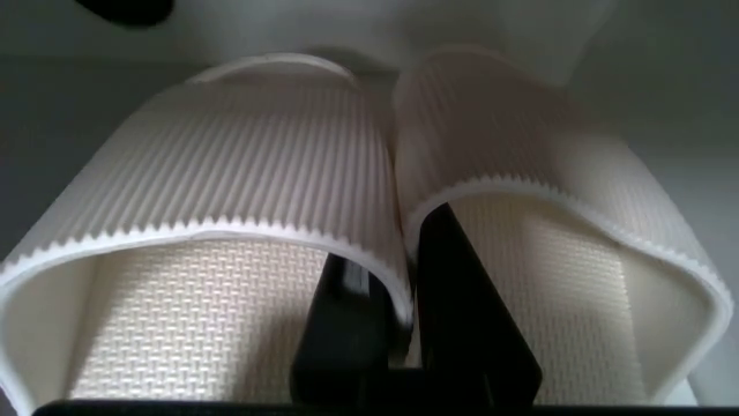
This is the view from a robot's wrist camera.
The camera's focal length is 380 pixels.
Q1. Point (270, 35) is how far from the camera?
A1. 19.8 cm.

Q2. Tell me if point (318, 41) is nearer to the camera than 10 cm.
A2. No.

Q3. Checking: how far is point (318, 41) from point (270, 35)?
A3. 2.5 cm.

